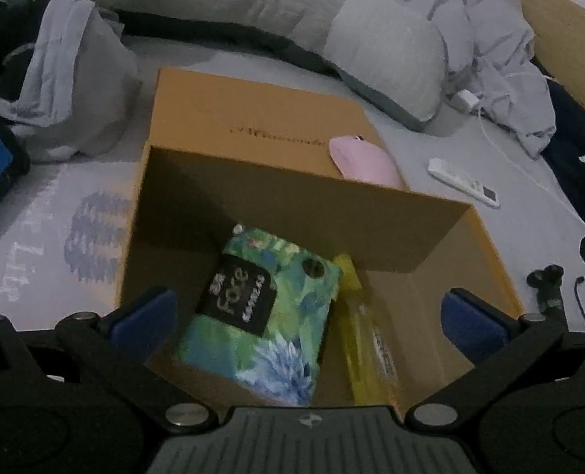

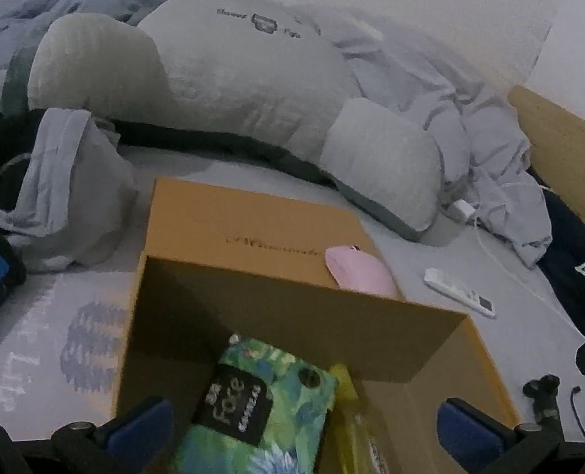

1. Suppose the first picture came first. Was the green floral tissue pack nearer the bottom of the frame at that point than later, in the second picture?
no
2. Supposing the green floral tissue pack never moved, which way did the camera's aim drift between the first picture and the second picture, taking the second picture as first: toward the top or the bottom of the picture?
the bottom
